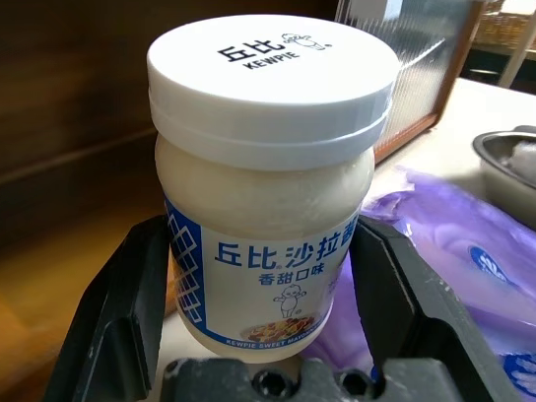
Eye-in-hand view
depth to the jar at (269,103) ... 0.06 meters.
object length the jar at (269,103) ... 0.10 meters.
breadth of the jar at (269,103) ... 0.05 meters.
